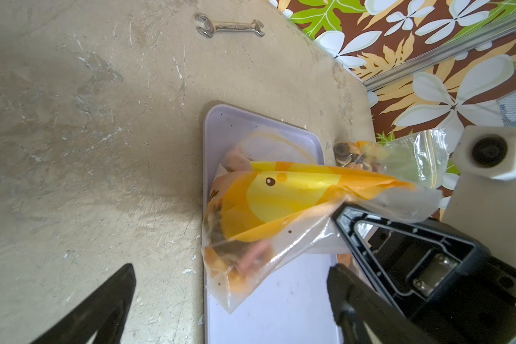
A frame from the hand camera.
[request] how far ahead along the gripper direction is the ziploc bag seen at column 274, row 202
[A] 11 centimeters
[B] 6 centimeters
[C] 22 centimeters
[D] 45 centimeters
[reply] B
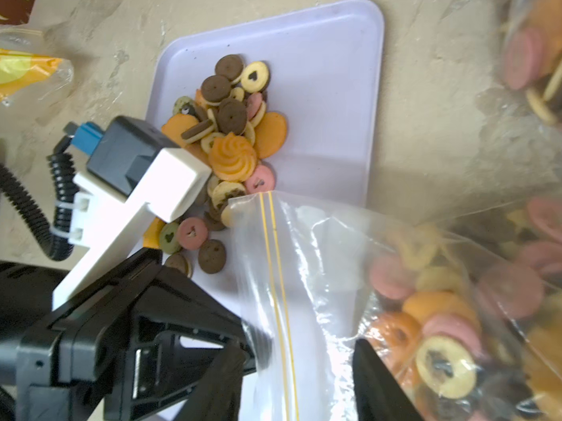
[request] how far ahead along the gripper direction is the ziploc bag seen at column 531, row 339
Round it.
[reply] 2 centimeters
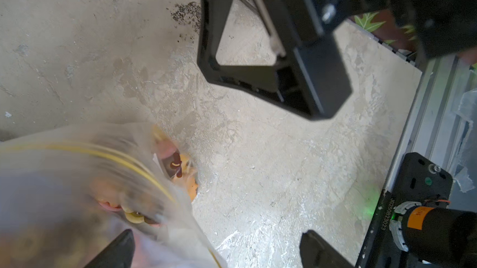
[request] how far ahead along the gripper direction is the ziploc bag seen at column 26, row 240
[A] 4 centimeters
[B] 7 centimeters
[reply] B
